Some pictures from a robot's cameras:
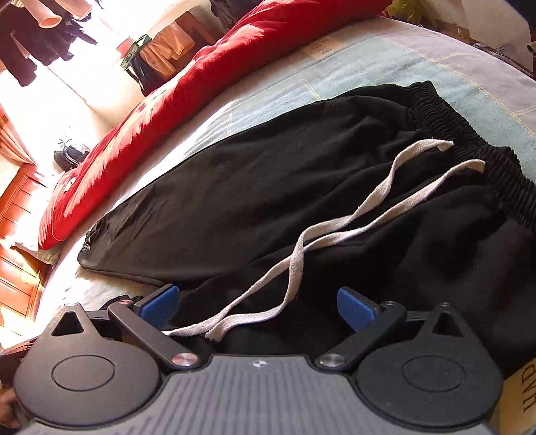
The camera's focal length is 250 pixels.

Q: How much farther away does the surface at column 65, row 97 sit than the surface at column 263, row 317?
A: 61.4 in
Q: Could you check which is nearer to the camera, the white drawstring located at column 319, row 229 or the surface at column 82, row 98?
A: The white drawstring located at column 319, row 229
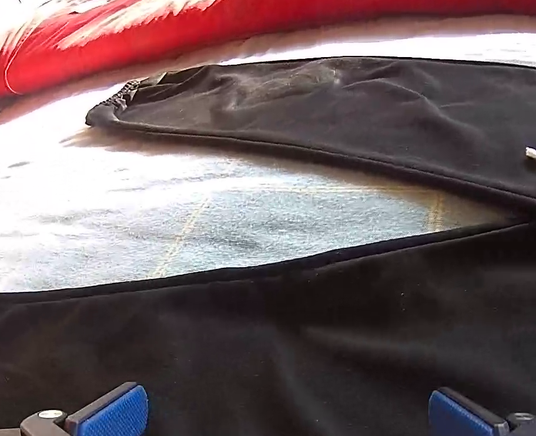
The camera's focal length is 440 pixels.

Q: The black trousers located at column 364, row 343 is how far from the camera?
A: 7.6 in
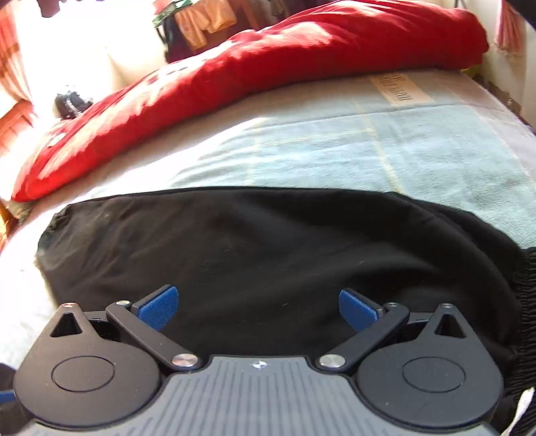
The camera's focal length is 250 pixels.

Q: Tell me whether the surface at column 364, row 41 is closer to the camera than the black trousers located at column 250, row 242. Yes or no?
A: No
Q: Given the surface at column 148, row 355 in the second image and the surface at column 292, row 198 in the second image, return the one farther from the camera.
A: The surface at column 292, row 198 in the second image
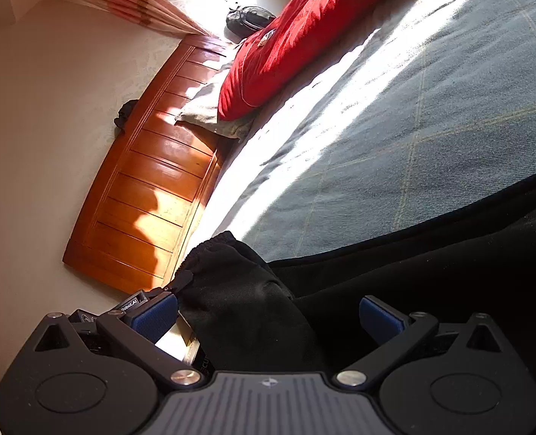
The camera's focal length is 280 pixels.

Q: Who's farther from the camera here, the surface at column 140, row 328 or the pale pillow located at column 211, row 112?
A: The pale pillow located at column 211, row 112
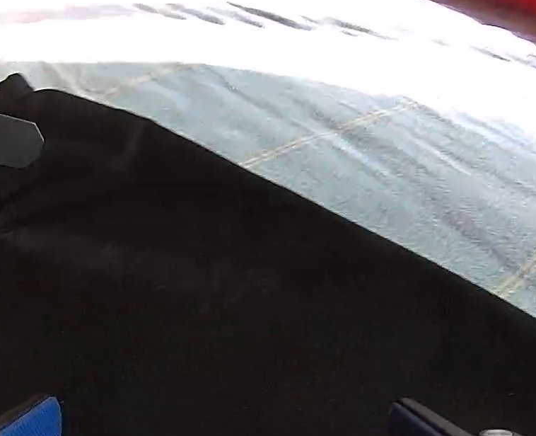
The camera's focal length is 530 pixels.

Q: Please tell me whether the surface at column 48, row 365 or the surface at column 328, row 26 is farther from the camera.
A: The surface at column 328, row 26
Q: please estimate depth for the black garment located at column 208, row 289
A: 9.2 in
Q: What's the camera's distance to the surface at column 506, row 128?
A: 14.6 in
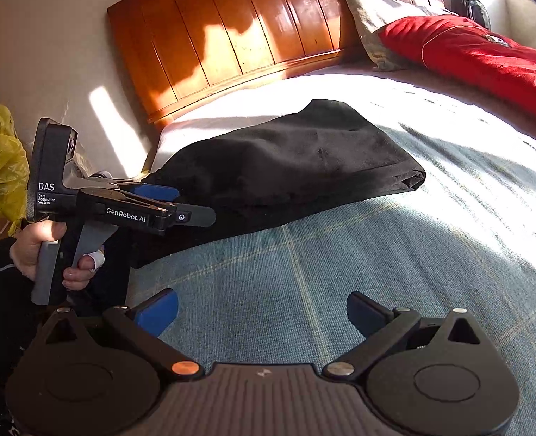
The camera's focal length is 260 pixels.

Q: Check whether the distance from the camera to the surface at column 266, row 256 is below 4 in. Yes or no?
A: No
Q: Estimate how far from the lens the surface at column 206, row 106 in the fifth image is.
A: 15.2 in
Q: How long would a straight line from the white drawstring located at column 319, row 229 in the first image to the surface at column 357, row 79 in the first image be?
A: 10.7 in
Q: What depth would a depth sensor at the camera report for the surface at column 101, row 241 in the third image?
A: 13.0 in
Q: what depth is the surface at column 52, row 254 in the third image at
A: 15.8 in
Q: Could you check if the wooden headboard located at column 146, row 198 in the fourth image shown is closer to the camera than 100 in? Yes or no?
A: Yes
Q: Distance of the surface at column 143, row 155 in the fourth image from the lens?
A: 49.2 in
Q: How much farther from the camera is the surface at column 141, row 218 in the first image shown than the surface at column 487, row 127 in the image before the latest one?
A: 2.9 in
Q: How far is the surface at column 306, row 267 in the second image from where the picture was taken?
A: 9.3 in
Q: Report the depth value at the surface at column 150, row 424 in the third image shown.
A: 1.4 in
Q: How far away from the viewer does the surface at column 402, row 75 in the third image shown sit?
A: 13.7 in
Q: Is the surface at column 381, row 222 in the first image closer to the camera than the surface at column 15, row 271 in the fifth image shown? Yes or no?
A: Yes
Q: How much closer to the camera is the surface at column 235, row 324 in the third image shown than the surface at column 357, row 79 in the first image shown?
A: 5.0 in
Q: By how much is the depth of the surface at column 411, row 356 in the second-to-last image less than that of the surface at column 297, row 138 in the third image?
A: 4.2 in
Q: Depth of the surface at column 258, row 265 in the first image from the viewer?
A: 8.1 in
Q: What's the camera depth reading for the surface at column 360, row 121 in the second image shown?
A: 14.3 in
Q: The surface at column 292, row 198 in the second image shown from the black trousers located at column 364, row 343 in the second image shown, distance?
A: 5.0 in
